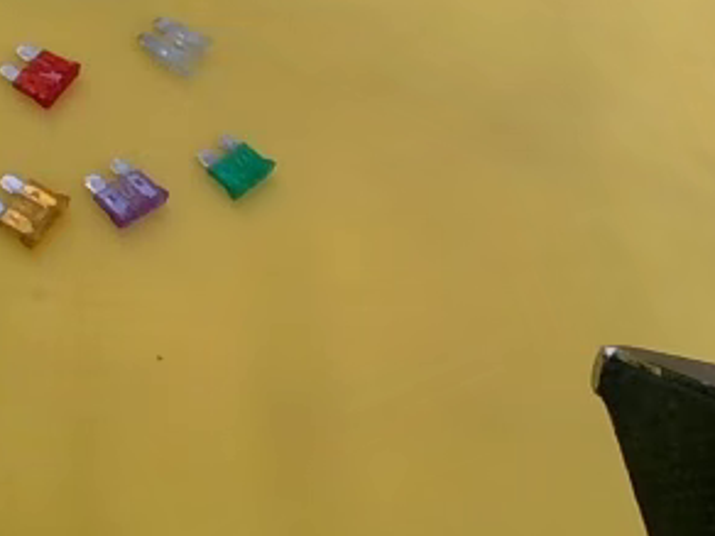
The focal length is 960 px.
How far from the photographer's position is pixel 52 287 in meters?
0.24

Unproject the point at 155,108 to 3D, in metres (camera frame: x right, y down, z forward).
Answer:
(-0.061, -0.048, 0.282)

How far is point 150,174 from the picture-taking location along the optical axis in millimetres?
268

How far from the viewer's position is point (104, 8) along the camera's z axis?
0.965ft

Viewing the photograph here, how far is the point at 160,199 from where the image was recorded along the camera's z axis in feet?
0.86

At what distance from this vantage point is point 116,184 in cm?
25.9

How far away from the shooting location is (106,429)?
22.5 centimetres

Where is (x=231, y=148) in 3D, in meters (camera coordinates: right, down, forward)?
(-0.038, -0.036, 0.283)

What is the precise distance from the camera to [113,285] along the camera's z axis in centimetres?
24.6

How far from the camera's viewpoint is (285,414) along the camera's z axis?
0.25 metres

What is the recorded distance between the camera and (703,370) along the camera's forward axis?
95 millimetres
